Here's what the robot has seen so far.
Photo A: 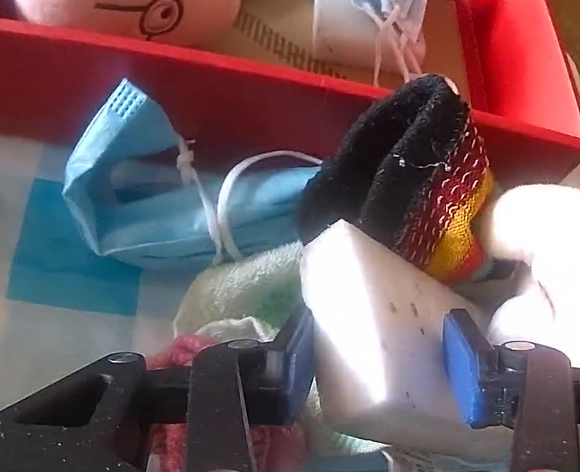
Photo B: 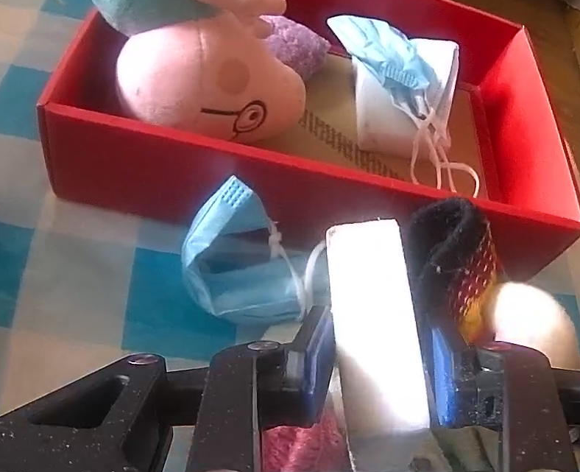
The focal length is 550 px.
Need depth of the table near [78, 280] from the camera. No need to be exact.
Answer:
26 cm.
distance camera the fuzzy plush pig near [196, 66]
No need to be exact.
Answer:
24 cm.
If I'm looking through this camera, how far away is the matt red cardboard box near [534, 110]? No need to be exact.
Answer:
33 cm.
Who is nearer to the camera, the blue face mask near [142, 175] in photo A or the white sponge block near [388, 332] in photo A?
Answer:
The white sponge block.
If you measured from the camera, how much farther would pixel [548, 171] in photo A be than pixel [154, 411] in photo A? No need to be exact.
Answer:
12 cm.
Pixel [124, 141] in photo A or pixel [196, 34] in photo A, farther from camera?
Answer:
Pixel [196, 34] in photo A.
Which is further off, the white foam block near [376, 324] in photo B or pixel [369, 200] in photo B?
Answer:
Pixel [369, 200] in photo B.
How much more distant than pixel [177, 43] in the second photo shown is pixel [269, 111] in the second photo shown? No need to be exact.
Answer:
4 cm.
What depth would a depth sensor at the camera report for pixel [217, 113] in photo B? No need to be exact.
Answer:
26 cm.
